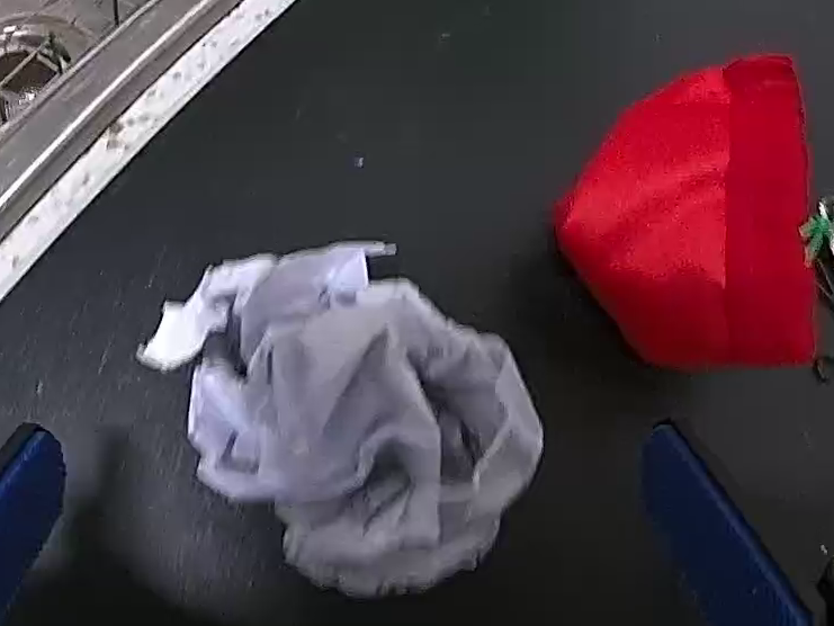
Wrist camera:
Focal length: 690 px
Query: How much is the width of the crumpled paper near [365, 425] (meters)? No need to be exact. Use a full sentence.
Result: In reality, the crumpled paper near [365, 425] is 0.04 meters wide.
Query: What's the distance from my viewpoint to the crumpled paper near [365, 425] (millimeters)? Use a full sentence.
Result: From the viewpoint of this photo, the crumpled paper near [365, 425] is 97 millimeters away.
